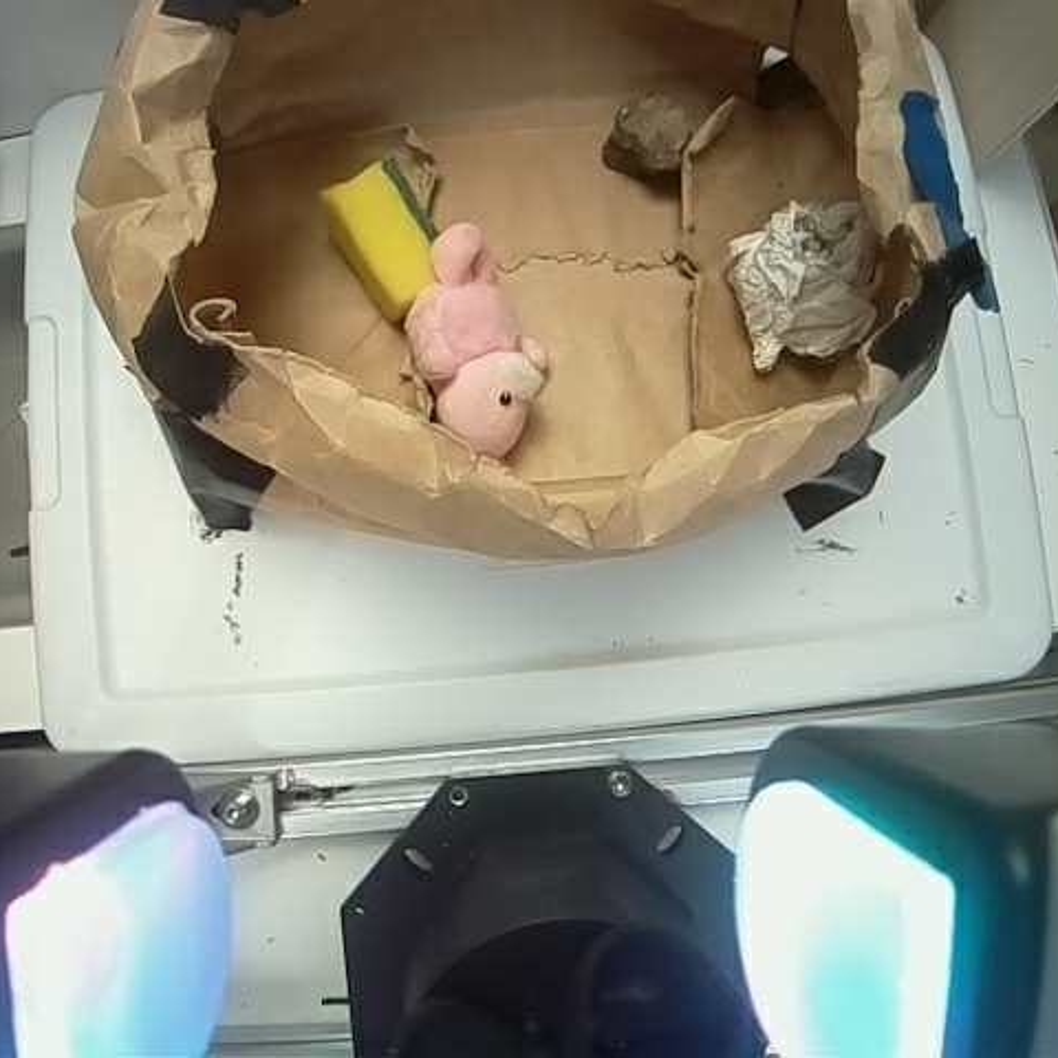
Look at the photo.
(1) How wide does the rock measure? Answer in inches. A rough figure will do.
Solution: 1 in
